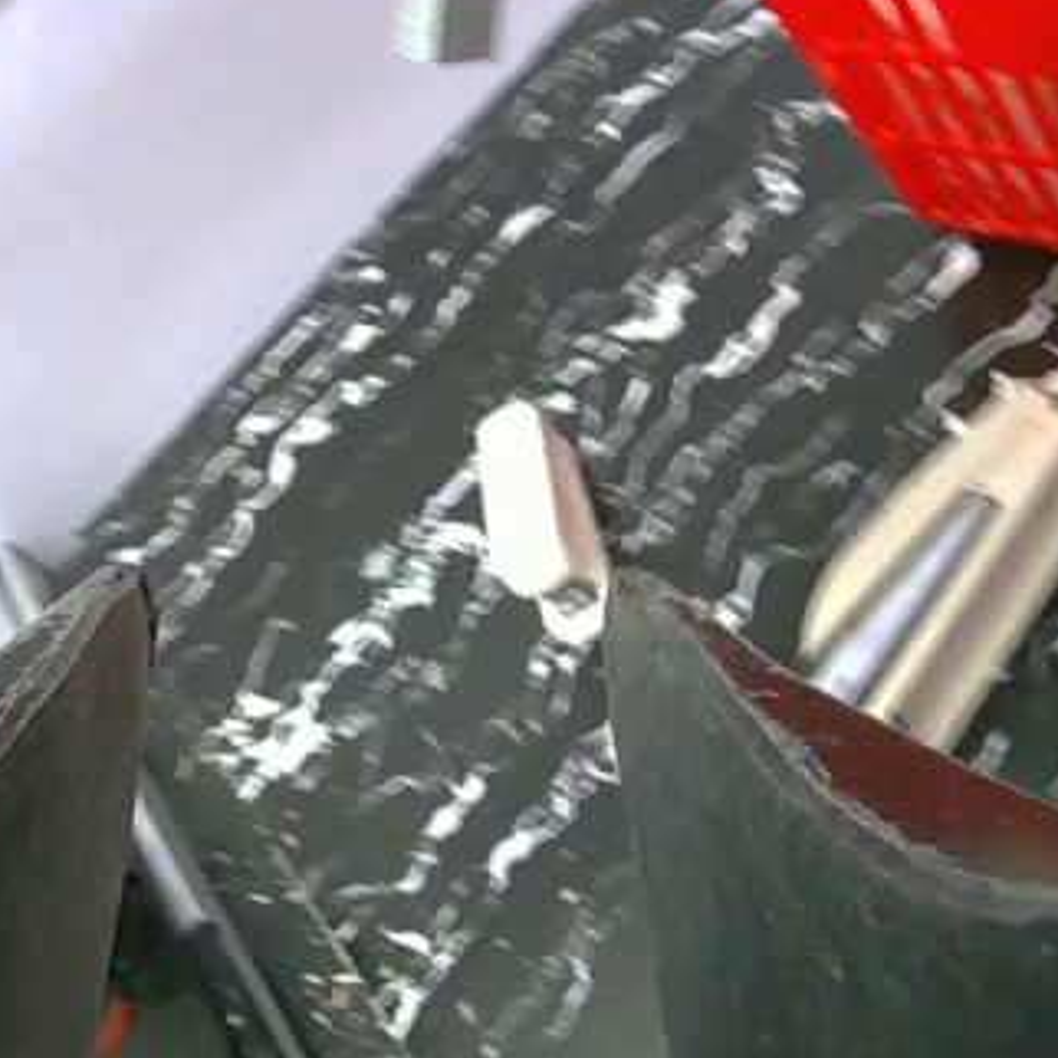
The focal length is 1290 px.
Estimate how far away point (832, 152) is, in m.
0.591
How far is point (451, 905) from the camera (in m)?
0.479
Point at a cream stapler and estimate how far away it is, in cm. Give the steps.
Position in the image: (944, 579)
Edge pixels: (893, 494), (1050, 597)
Apparent size = sqrt((1050 - 893)**2 + (597 - 494)**2) = 188 px
Physical size ~ 5.9 cm
Depth = focal length * physical size / apparent size = 1290 * 5.9 / 188 = 40.5 cm
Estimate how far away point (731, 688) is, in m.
0.105
